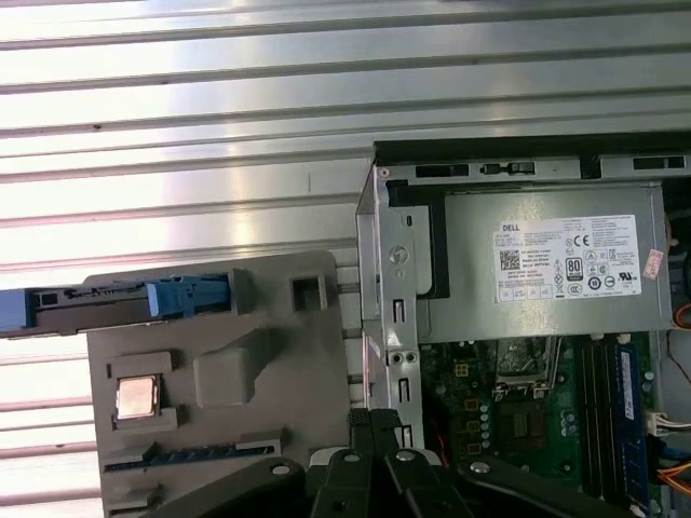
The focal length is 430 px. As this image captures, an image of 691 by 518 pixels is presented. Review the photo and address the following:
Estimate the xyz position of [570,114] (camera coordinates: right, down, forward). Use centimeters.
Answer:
(21.0, -13.7, 39.1)

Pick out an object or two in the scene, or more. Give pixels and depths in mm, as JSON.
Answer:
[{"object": "disk", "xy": [119, 305], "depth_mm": 220}]

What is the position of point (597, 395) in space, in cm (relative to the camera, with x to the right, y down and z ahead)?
(21.4, 11.1, 35.6)

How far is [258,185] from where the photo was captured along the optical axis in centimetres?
38.1

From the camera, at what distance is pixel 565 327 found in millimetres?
221

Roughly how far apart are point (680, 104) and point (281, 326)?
1.379 ft

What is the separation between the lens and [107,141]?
1.252 ft

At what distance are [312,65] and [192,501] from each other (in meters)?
0.377

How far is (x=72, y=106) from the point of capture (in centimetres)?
38.2

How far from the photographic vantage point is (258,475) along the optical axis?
0.334ft

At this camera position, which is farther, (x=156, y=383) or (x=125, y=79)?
(x=125, y=79)

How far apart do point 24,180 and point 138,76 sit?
139 millimetres

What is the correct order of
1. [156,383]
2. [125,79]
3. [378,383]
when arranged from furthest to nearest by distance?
[125,79]
[156,383]
[378,383]

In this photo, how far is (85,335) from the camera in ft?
1.220

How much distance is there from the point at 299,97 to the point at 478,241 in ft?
0.790

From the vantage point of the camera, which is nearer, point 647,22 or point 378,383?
point 378,383

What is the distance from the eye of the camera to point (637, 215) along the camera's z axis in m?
0.224

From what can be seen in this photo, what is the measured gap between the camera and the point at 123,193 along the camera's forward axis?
379mm
